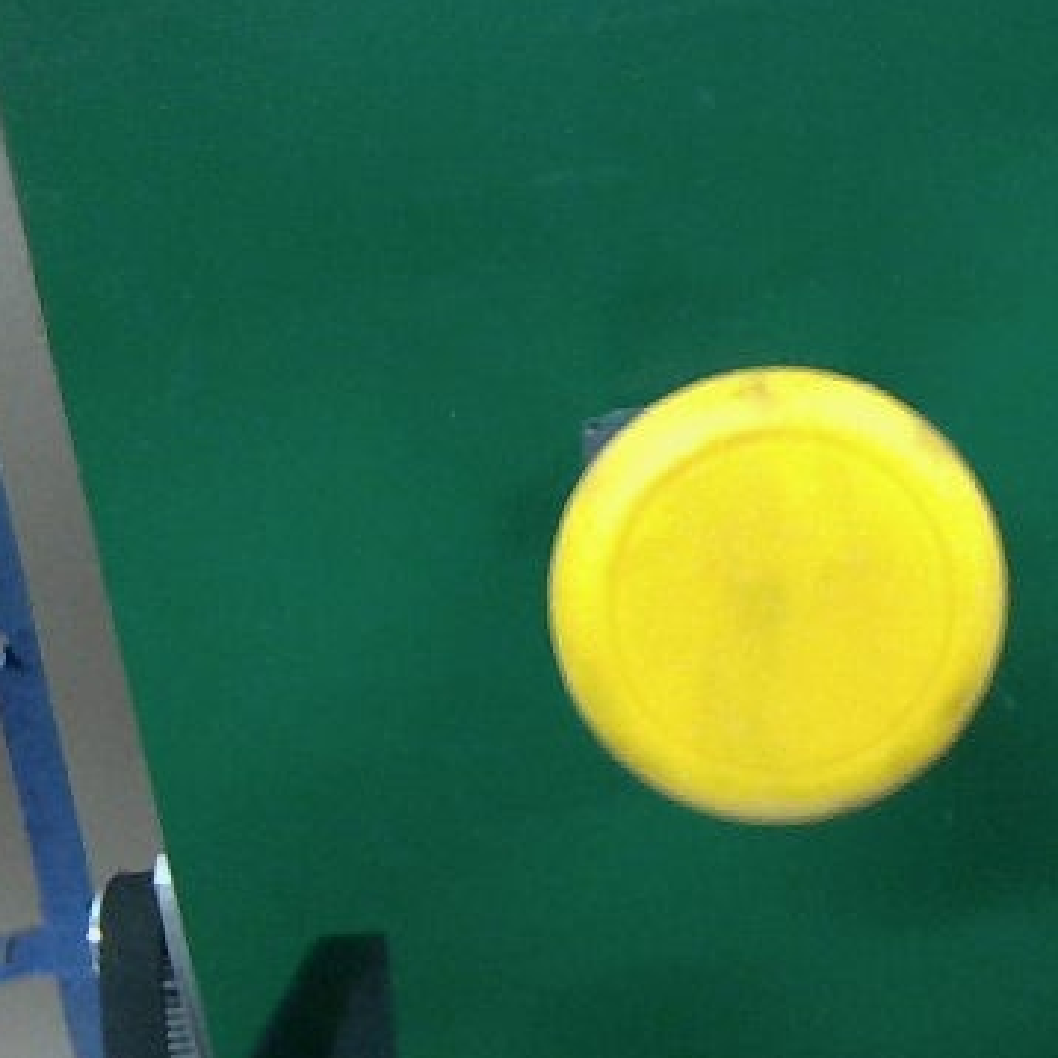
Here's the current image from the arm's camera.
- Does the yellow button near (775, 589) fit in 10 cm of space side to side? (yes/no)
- yes
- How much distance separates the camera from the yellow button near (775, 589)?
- ~14.6 cm
